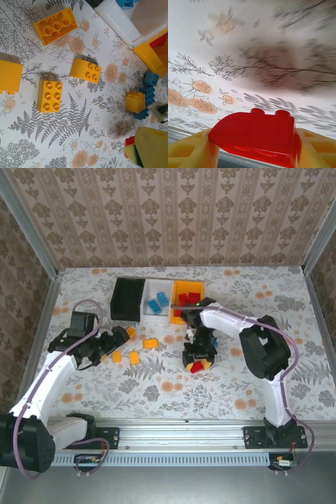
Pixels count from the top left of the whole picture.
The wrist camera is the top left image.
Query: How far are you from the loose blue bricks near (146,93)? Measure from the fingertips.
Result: Roughly 32.7 centimeters.
